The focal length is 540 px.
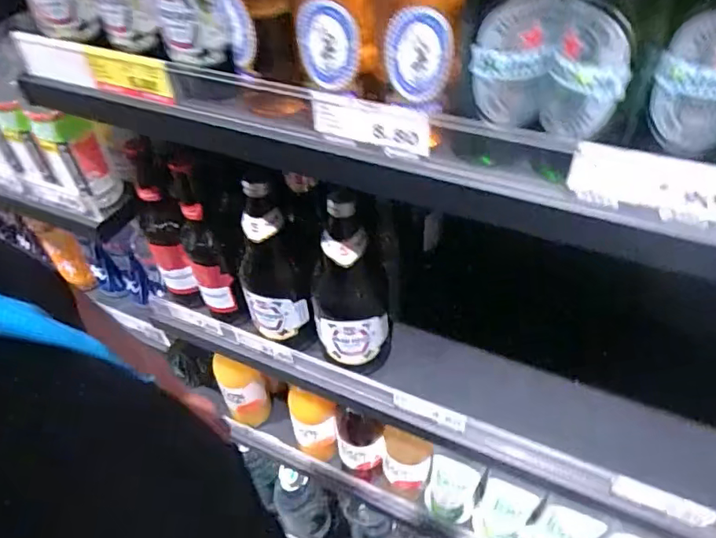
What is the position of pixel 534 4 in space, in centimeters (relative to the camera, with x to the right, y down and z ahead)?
(9.7, -14.5, 29.9)

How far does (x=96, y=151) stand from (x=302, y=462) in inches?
25.35

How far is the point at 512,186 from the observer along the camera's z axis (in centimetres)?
37.1

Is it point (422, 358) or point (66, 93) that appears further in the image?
point (422, 358)

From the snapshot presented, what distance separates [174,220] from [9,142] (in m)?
0.232

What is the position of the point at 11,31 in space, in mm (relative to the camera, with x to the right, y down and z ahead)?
(-329, -224, 508)

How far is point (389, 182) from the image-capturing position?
0.407 metres

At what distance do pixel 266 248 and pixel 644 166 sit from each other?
437 mm

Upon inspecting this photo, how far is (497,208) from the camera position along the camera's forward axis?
1.257ft

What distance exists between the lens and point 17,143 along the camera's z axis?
676 mm

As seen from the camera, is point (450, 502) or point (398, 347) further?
point (450, 502)

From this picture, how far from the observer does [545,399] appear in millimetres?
673

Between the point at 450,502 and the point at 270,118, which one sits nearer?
the point at 270,118

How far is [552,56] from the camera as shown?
0.321m

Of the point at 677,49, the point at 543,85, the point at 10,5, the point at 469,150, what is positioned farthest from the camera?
the point at 10,5

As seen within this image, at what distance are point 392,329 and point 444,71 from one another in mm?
451

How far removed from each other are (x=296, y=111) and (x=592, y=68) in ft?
0.721

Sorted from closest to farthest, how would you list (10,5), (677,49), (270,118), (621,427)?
(677,49)
(270,118)
(10,5)
(621,427)

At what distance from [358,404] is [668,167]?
0.479m

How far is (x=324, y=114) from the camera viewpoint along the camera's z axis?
408 millimetres

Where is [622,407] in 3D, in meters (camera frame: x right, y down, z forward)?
(0.318, 0.166, 0.646)

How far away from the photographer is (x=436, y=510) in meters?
0.905

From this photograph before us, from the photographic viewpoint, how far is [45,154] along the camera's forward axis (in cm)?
65.5
